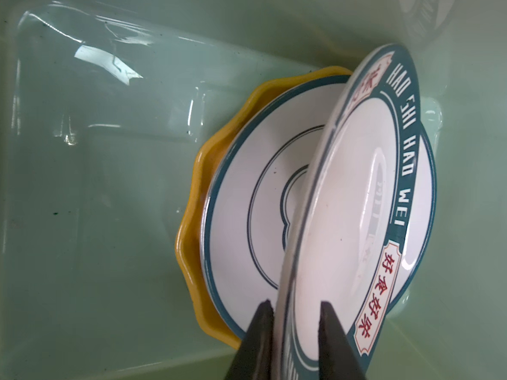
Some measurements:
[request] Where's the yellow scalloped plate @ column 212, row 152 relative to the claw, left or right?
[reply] In the photo, the yellow scalloped plate @ column 212, row 152 is found to the left of the gripper.
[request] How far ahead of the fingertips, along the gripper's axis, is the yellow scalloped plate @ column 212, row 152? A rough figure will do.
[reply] The axial distance from the jaws to the yellow scalloped plate @ column 212, row 152 is 8 cm.
